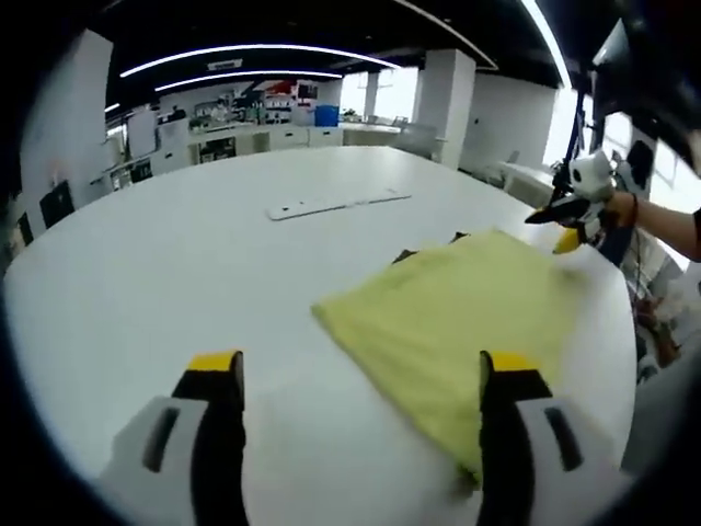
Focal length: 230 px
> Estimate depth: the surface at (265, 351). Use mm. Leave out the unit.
161
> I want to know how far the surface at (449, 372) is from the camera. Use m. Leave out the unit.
0.151
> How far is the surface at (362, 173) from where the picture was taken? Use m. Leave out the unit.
0.590
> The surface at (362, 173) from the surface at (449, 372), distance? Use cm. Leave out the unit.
54.1
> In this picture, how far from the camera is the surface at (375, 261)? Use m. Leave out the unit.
0.274
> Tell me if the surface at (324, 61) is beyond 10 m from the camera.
No
